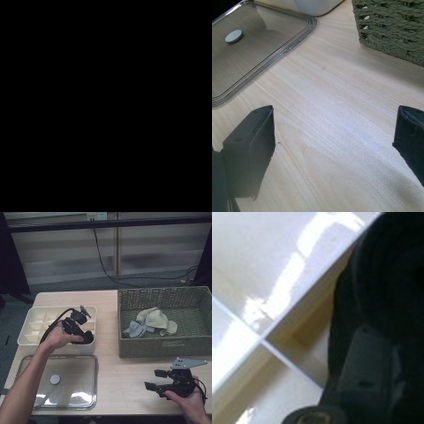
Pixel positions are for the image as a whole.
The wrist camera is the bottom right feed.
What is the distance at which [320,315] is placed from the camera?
0.522 ft

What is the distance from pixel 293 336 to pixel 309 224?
0.042 meters

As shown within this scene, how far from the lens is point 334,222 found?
160mm

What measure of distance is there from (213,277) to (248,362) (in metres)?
0.044

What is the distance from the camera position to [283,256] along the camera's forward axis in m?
0.162

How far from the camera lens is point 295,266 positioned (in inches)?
6.35

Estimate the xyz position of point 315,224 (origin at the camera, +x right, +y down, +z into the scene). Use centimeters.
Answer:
(0.0, -3.4, 16.1)

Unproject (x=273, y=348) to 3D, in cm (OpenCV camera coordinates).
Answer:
(-1.1, 0.8, 11.5)

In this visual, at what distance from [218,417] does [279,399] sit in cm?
2.2

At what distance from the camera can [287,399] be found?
0.527ft

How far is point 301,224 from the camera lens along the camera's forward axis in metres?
0.162

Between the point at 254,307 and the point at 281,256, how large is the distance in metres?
0.021

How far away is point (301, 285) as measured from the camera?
6.34 inches

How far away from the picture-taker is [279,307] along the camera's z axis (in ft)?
0.530

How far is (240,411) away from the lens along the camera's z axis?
0.530 ft

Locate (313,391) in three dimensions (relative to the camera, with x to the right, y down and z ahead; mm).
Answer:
(-1, 27, 160)
